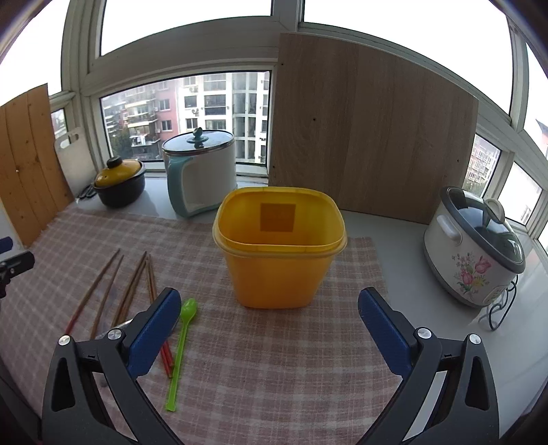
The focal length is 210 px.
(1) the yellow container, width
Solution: 0.122 metres.
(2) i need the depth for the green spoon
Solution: 0.261 metres.
